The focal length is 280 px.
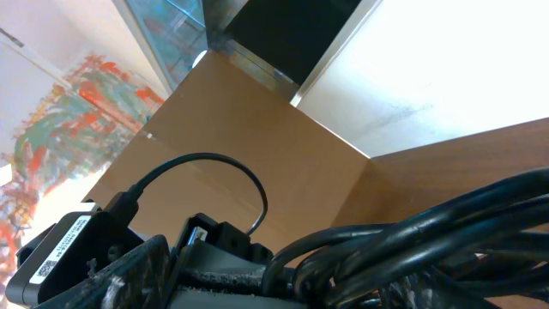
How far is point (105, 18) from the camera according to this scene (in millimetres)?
1618

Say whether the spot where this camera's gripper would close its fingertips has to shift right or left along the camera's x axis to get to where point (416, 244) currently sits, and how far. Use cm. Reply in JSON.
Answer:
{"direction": "right", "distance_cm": 3.9}

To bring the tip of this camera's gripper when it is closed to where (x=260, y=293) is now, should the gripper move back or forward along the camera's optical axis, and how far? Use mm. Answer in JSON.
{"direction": "forward", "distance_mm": 39}

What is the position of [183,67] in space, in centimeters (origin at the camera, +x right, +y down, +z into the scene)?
(-87.0, -83.6, 271.0)

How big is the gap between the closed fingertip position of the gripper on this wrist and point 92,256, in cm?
8.7

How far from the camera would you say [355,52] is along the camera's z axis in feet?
2.125

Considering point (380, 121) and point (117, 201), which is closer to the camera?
point (117, 201)

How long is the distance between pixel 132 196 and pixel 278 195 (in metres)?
0.890

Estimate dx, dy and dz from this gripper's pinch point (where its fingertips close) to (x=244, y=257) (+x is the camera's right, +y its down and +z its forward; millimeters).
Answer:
(-20, 40, 105)

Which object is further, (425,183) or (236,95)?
(236,95)

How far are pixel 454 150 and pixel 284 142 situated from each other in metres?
0.564

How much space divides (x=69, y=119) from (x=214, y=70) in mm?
2100

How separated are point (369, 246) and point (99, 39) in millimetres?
2751

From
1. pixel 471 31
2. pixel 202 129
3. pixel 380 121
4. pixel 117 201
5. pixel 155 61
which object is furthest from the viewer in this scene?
pixel 155 61

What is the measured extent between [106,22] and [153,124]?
1.120m

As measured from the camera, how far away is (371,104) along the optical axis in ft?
2.569

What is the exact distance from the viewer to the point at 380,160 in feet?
3.326

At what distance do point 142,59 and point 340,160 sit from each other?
1.612m

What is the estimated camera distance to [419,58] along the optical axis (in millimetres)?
551

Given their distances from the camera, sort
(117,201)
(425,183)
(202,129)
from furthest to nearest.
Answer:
(202,129) → (425,183) → (117,201)

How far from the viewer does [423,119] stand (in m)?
0.706

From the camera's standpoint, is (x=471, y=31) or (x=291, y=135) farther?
(x=291, y=135)

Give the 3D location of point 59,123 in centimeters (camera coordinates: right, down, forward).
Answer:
(-188.1, -26.5, 244.0)

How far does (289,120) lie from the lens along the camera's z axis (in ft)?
3.578

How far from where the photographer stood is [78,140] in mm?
2449

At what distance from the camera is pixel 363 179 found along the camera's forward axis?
1.039 meters

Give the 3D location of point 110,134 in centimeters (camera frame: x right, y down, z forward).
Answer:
(-146.6, -17.0, 250.5)
